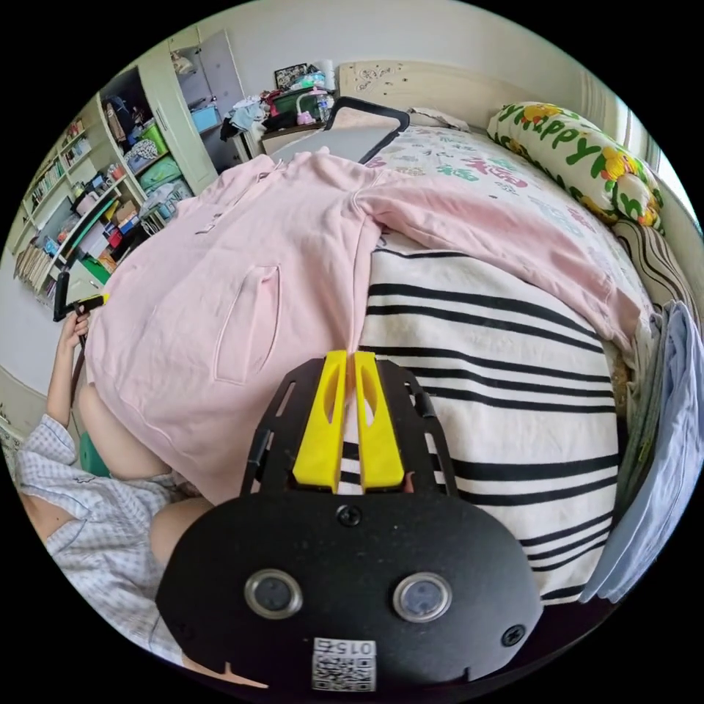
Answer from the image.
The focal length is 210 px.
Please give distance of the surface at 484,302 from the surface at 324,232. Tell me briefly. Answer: Estimated: 21.1 cm.
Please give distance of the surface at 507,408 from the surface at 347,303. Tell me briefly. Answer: Estimated: 17.9 cm.
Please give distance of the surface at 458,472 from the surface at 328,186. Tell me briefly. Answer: Estimated: 48.8 cm.
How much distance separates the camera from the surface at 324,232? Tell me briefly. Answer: The depth is 24.5 cm.
